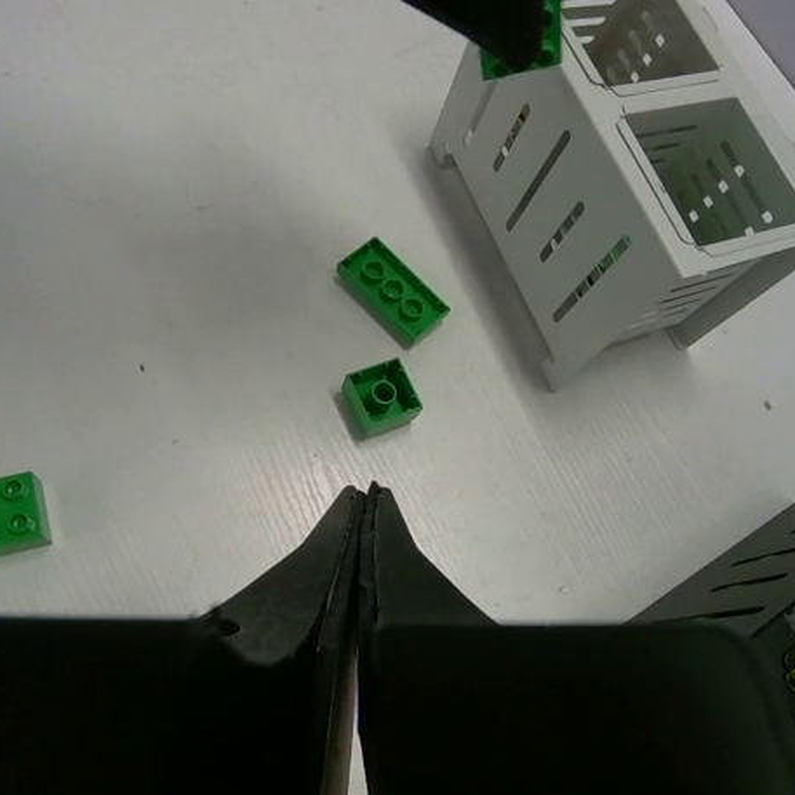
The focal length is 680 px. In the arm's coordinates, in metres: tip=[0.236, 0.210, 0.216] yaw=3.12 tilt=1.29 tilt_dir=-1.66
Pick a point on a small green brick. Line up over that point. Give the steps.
Small green brick: pixel (2, 512)
Going straight down, the gripper lands at: (286, 617)
Offset right in the image ≈ -0.132 m
Offset up in the image ≈ 0.039 m
Image right, in the arm's axes = (cos(yaw), sin(yaw)) = (cos(3.12), sin(3.12)) = (-1.000, 0.022)
Image up, in the arm's axes = (-sin(yaw), cos(yaw)) = (-0.022, -1.000)
Move = offset right × image right + offset up × image up = -0.132 × (-1.000, 0.022) + 0.039 × (-0.022, -1.000) = (0.131, -0.042) m
New position = tip + move = (0.236, 0.210) + (0.131, -0.042) = (0.367, 0.168) m
Length of the move = √(0.131² + (-0.042)²) = 0.138 m
Lined up already (within 0.02 m)? 0.138 ≥ 0.02, so no
